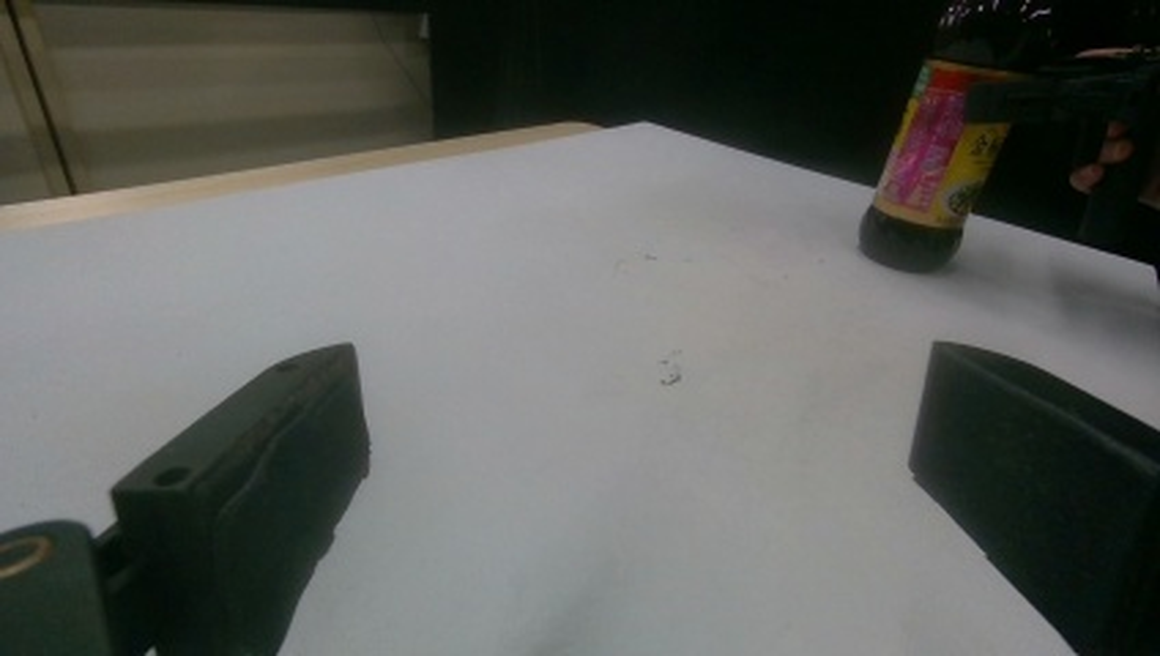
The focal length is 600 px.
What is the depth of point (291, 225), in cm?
35.6
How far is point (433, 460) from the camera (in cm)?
21.1
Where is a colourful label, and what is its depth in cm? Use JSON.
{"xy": [945, 151], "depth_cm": 37.3}
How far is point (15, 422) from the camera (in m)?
0.203
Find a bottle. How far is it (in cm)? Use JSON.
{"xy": [991, 36], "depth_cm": 34.2}
